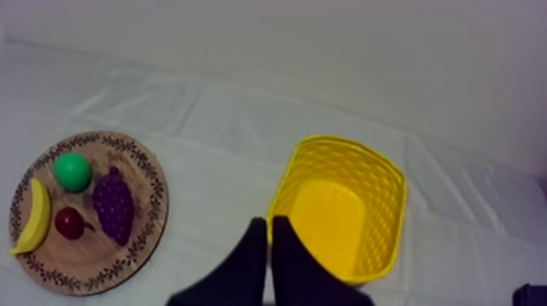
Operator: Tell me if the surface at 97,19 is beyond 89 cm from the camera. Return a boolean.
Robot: False
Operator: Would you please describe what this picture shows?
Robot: A robot gripper is above a white-covered surface holding a yellow basket and a round wooden board with a toy-like banana, purple grapes, a small red fruit and a green ball-like object on it.
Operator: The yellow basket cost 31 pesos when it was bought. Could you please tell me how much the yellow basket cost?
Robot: The yellow basket cost 31 pesos.
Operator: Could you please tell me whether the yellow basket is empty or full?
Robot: Empty
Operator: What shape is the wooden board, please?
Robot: Round
